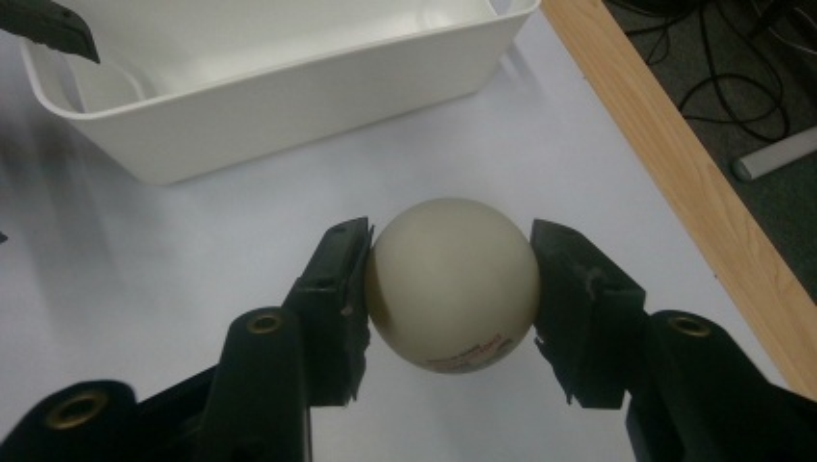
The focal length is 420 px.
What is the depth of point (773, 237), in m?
1.18
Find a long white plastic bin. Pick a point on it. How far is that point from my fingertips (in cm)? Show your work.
Where the fingertips would meet: pixel (440, 255), depth ~ 11.2 cm
Long white plastic bin: pixel (230, 79), depth ~ 20.1 cm
Ahead = object depth - fingertip depth = 20.1 - 11.2 = 8.9 cm
Right of the fingertips ~ -9.5 cm
Down from the fingertips ~ -7.9 cm
Total distance = sqrt(ahead**2 + right**2 + down**2) = sqrt(8.9**2 + (-9.5)**2 + (-7.9)**2) = 15.2 cm
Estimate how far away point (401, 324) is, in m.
0.08
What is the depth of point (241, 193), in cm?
28.2
